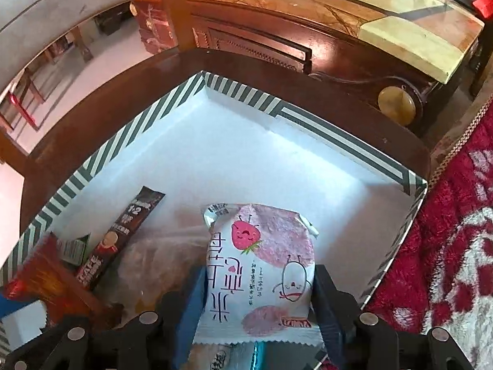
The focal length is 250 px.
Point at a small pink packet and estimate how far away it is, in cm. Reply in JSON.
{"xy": [260, 253], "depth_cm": 11.2}
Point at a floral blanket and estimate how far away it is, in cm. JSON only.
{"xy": [457, 260], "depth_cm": 15.6}
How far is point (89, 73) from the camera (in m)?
1.19
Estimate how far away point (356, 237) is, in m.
0.16
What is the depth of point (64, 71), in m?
1.32
